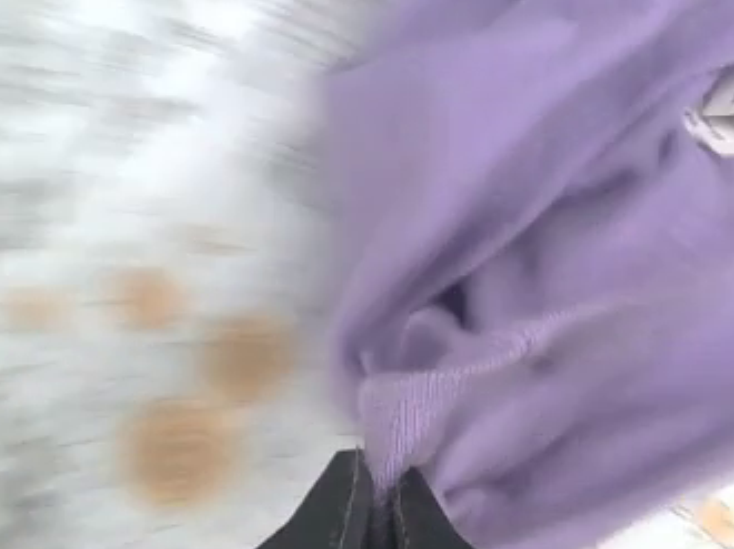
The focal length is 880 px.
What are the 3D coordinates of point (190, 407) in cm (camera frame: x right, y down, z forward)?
(-6.1, 4.6, 29.8)

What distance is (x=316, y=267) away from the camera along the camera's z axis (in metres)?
0.300

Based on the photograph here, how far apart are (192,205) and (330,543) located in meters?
0.211

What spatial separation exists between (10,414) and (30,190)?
0.248ft

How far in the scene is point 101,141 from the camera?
11.52 inches

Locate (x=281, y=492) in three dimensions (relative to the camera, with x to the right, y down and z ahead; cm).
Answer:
(-3.0, 7.7, 30.2)

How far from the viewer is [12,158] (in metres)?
0.291

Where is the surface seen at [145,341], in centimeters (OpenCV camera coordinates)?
(-7.5, 2.3, 29.6)

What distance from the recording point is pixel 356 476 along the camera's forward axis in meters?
0.128

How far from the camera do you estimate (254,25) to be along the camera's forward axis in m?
0.295

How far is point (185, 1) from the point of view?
293mm

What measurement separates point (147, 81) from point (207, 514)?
147 mm

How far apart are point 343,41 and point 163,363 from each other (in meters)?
0.123

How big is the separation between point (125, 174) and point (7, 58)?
51mm

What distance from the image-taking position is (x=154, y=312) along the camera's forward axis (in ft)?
0.971

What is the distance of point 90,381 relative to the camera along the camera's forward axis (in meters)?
0.295

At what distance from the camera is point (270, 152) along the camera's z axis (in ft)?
0.973
